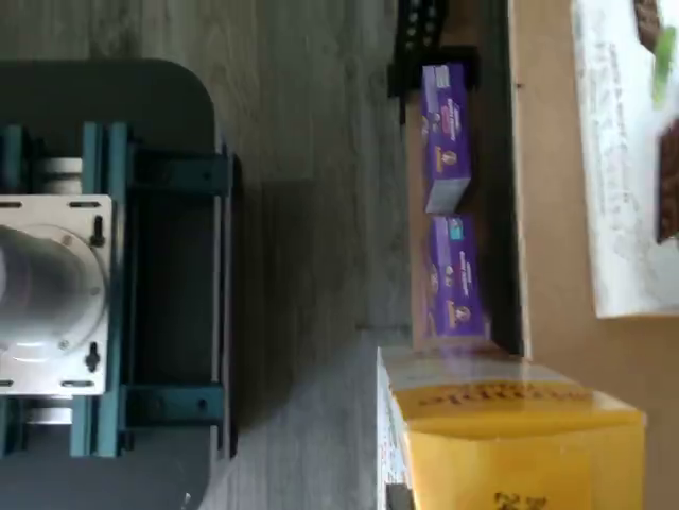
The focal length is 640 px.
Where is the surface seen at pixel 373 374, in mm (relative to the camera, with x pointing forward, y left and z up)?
(996, -40, -168)

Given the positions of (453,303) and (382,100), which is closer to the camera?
(453,303)

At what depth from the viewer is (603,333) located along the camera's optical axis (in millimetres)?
281

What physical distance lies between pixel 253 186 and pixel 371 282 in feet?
0.817

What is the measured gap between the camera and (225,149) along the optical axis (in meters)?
0.748

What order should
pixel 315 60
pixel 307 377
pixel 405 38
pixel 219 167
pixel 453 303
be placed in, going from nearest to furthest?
1. pixel 219 167
2. pixel 453 303
3. pixel 405 38
4. pixel 307 377
5. pixel 315 60

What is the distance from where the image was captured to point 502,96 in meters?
0.314

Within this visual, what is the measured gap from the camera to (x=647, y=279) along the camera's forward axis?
22.6 cm

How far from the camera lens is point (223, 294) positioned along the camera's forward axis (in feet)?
2.385

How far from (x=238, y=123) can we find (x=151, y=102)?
1.159 feet

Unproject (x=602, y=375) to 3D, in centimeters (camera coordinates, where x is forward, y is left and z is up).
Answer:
(27.8, -11.0, -4.7)

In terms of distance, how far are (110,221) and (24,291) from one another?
14.4cm

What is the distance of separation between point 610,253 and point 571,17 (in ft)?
0.384

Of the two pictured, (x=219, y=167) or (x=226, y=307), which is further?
(x=226, y=307)

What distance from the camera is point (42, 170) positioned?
0.680 metres

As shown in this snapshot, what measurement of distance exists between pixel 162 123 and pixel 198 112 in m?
0.042

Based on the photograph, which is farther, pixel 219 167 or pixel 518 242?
pixel 219 167

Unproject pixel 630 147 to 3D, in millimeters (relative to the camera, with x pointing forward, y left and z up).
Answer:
(232, -102, 43)

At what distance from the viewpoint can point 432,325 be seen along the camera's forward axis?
2.602 feet

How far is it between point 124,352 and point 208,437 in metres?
0.123

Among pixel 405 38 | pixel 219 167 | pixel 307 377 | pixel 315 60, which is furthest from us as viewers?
pixel 315 60

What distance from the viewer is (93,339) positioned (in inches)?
23.83

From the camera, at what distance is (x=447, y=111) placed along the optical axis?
75.8 centimetres
